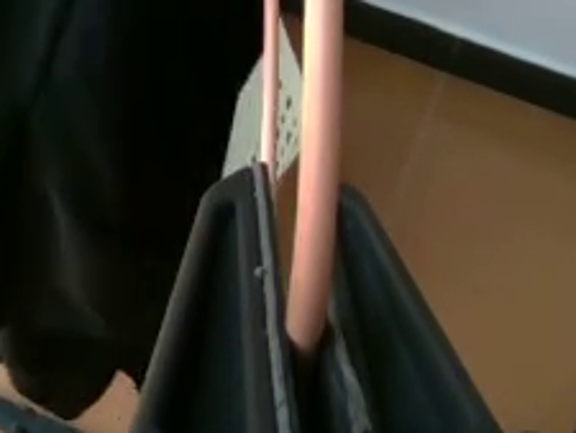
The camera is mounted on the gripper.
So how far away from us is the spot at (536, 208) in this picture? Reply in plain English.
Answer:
Maybe 1.5 meters.
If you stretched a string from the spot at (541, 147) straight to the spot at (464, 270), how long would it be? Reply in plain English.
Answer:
Just about 0.3 meters.
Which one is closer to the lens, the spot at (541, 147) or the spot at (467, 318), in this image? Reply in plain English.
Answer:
It's the spot at (467, 318).
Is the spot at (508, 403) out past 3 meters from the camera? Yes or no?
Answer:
no
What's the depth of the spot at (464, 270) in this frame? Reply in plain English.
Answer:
It's 1.4 meters away.
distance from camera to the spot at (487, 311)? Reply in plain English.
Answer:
The camera is 1.4 meters from the spot at (487, 311).
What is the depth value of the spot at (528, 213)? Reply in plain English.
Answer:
It's about 1.5 meters away.
